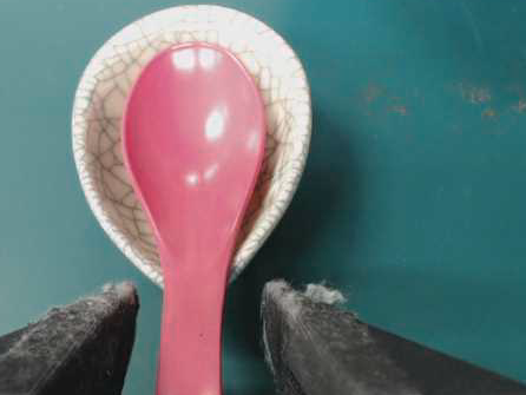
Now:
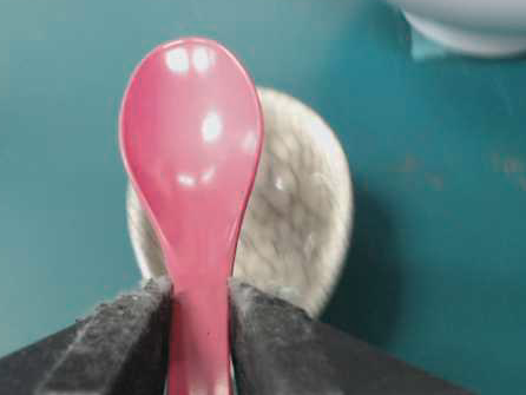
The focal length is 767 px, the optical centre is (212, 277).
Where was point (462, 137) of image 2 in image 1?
[428, 64]
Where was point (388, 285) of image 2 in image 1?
[344, 212]
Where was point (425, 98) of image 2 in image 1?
[390, 24]
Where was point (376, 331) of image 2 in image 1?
[329, 259]
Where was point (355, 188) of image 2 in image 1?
[313, 112]
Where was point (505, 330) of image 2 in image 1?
[465, 260]
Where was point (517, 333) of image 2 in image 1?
[477, 263]
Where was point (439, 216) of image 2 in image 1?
[400, 143]
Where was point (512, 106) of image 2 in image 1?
[481, 35]
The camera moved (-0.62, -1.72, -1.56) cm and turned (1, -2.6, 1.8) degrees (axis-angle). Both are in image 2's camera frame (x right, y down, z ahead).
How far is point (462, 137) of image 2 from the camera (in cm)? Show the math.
Match in image 1: (428, 64)
Lens distortion: small
Corrected for the turn = (428, 64) rotated by (-1, 2.6, -1.8) degrees = (458, 68)
Disparity in y = 68 - 137 = -69 px
Pixels from centre = 68 - 277 = -209 px
Depth = (focal length × move down - pixels from centre × move ahead) / disparity = (767 × (-1.72) - (-209) × (-1.56)) / (-69) = (-1319.24 - 326.04) / (-69) = -1645.28 / (-69) = 23.8 cm
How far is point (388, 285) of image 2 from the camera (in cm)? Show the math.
Match in image 1: (344, 212)
Lens distortion: small
Corrected for the turn = (344, 212) rotated by (-1, 2.6, -1.8) degrees = (378, 220)
Disparity in y = 220 - 285 = -65 px
Pixels from centre = 220 - 277 = -57 px
Depth = (focal length × move down - pixels from centre × move ahead) / disparity = (767 × (-1.72) - (-57) × (-1.56)) / (-65) = (-1319.24 - 88.92) / (-65) = -1408.16 / (-65) = 21.7 cm
